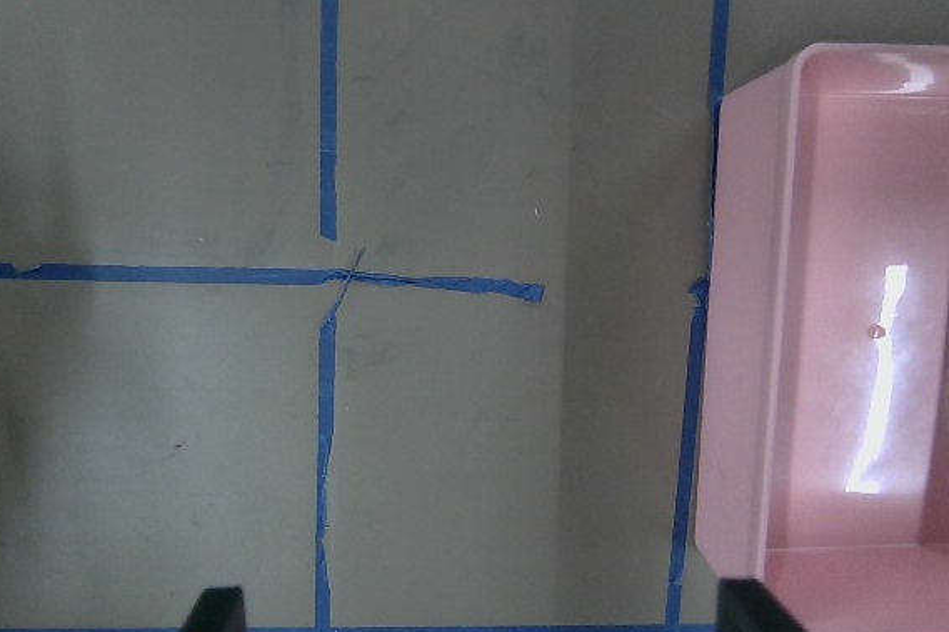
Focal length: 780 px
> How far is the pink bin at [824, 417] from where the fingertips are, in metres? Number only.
0.430
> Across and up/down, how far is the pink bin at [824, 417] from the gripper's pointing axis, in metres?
right 0.251, down 0.041
